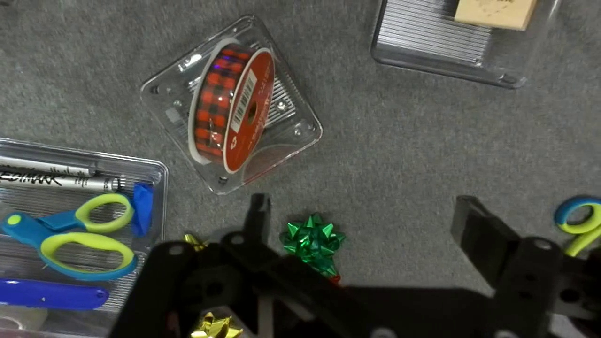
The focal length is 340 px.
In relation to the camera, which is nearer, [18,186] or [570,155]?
[18,186]

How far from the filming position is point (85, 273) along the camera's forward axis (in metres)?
0.277

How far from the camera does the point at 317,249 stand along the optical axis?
35.2 cm

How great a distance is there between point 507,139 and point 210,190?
30.6 centimetres

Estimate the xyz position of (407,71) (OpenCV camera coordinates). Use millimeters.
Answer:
(98, -92, 318)

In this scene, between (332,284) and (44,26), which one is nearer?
(332,284)

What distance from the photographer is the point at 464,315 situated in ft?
0.279

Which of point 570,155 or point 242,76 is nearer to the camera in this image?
point 242,76

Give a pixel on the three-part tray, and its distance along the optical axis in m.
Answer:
[424,35], 0.305 m

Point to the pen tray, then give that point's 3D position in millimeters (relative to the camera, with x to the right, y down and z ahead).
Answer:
(160, 201), at (-142, 31, 348)

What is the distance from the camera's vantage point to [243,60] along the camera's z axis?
0.741 feet

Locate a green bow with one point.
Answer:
(312, 237)

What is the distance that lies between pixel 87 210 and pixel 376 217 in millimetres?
283

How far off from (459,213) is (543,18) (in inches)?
10.06

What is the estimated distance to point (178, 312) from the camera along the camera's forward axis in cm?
8.5

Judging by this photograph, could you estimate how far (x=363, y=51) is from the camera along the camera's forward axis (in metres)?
0.311

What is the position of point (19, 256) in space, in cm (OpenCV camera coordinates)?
(-25.6, 7.8, 31.4)

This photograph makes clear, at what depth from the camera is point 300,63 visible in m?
0.312

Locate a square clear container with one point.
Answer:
(293, 126)

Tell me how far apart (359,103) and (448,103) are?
3.36 inches

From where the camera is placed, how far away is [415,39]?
30.6 cm
